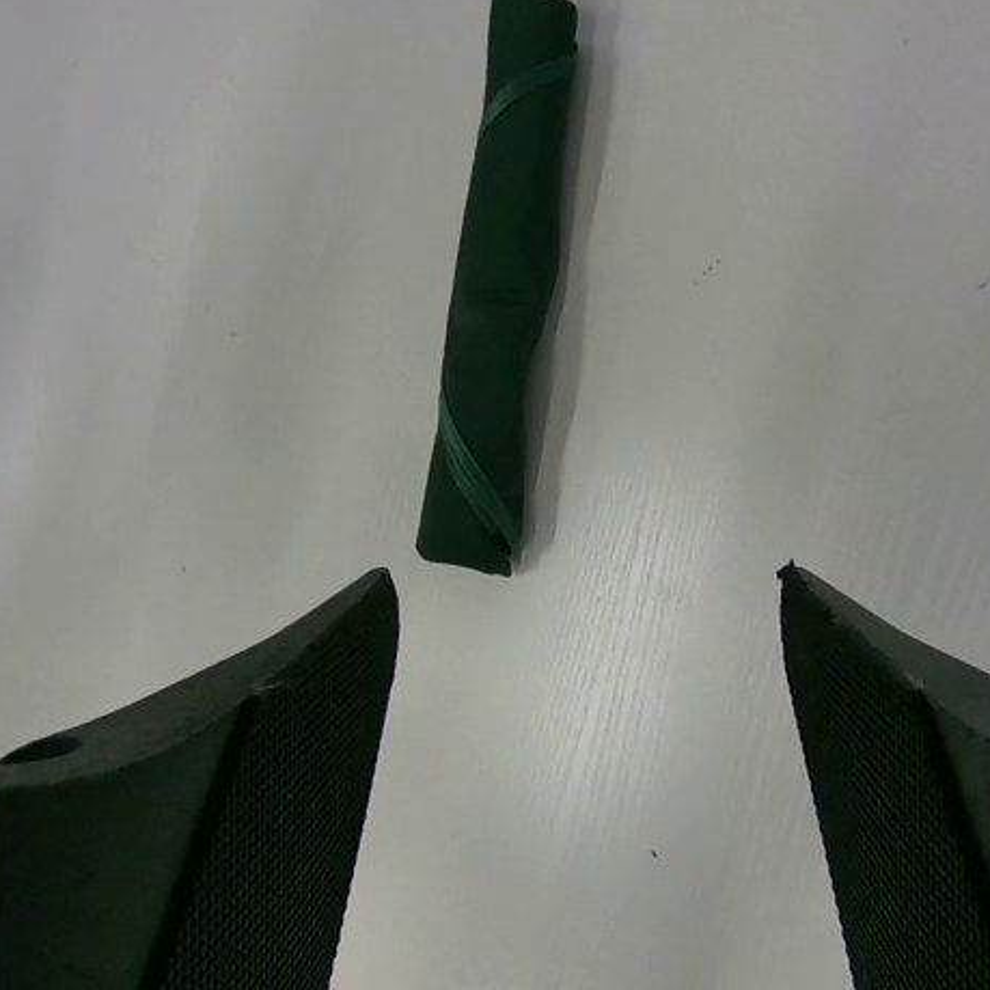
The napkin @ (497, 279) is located 9.3 in from the end effector's fingertips.
